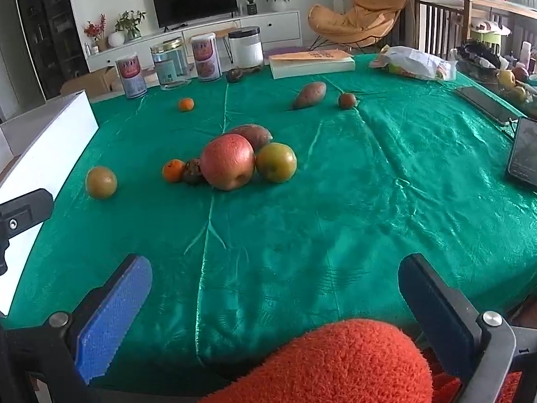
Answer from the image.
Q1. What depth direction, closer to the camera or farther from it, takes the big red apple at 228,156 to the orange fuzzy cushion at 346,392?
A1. closer

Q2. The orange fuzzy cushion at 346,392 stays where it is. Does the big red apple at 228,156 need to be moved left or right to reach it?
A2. right

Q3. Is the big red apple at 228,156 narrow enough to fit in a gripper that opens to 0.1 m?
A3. yes

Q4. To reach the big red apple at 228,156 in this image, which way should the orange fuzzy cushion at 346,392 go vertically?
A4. up

